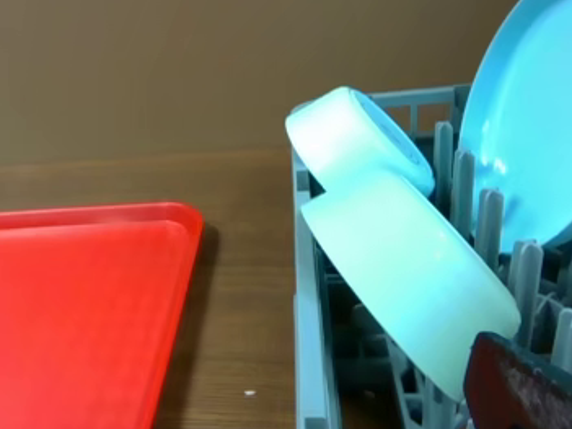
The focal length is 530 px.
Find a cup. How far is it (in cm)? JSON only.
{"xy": [422, 283], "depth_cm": 21.1}
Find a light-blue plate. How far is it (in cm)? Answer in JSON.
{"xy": [564, 105], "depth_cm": 33.6}
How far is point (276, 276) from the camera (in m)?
0.41
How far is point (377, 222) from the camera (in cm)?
22.6
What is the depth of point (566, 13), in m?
0.34
